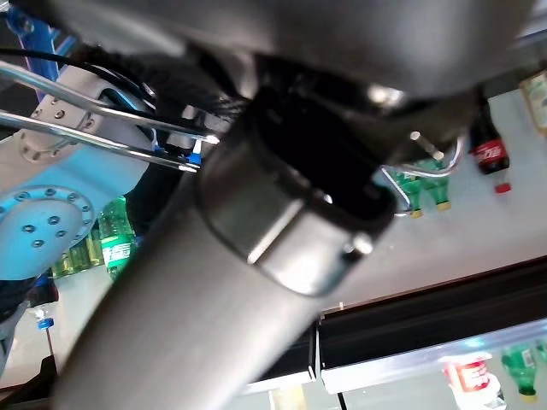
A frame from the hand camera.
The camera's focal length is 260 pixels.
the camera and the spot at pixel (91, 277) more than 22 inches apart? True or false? true
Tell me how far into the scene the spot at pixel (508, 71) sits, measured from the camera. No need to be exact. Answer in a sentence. The z-distance from the camera to the spot at pixel (508, 71) is 18 inches.
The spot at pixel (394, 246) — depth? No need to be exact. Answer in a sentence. The spot at pixel (394, 246) has a depth from the camera of 25 inches.
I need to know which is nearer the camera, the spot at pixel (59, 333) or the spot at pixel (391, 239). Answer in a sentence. Of the spot at pixel (391, 239) and the spot at pixel (59, 333), the one nearer the lens is the spot at pixel (391, 239).
